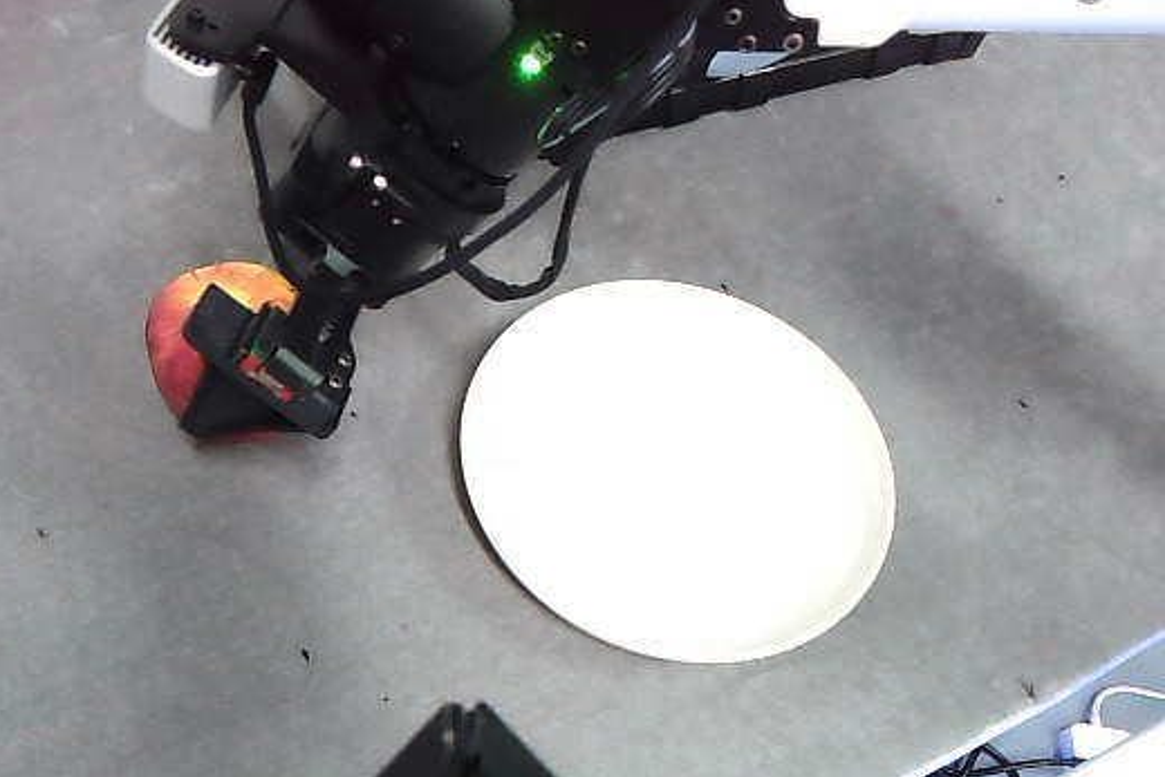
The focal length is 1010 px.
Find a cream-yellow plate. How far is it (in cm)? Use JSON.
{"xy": [677, 469], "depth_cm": 48.7}
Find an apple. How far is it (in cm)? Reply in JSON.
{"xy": [171, 348], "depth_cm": 42.0}
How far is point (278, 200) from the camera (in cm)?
39.2
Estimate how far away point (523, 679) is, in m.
0.433
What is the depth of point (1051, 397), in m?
0.539
